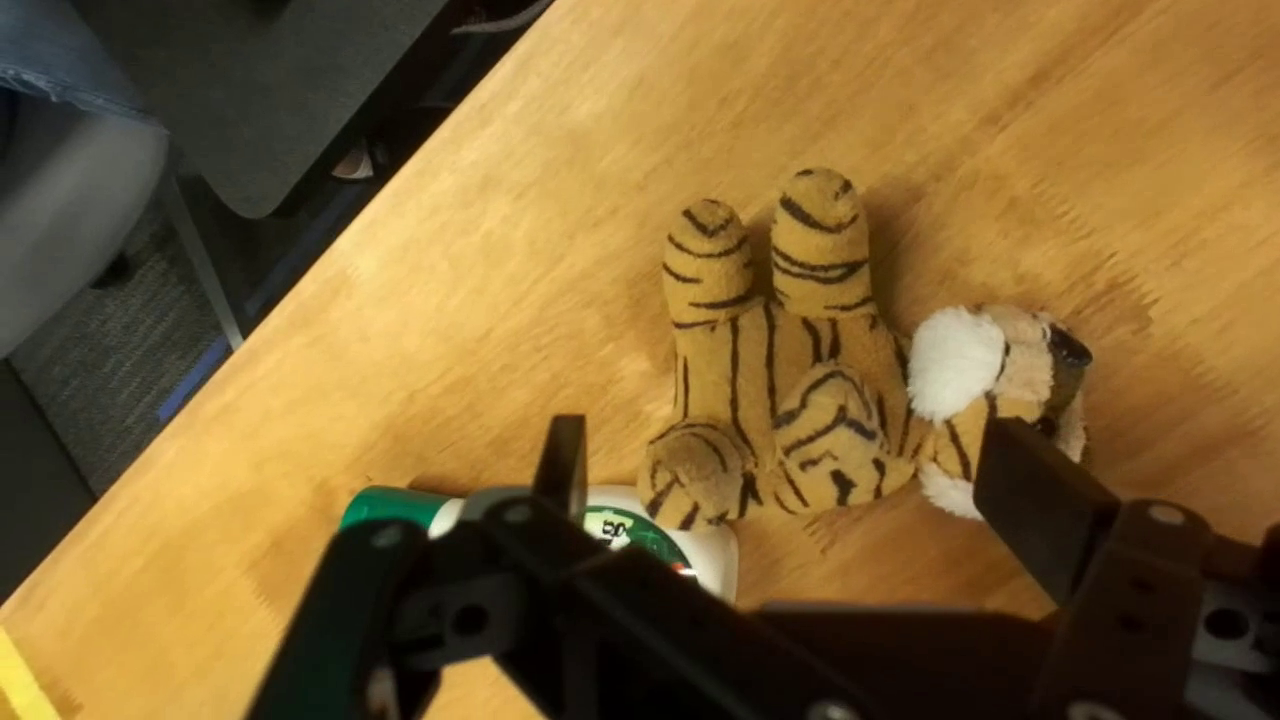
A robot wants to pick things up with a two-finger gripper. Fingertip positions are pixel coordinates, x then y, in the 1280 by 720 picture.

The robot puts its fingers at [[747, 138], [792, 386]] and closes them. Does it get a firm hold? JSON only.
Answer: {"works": false, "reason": "finger_hits_object"}

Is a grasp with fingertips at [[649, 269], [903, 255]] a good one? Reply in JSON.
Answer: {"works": true}

